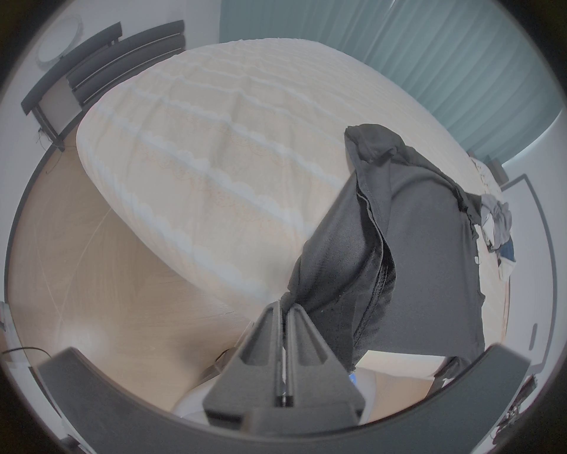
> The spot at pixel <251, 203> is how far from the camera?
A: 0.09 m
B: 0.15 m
B
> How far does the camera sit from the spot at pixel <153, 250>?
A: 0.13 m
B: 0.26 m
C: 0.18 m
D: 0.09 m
A
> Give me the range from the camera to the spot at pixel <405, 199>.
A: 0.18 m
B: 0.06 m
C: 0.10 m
A
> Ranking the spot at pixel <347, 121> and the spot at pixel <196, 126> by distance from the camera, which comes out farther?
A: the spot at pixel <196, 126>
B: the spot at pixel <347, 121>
B
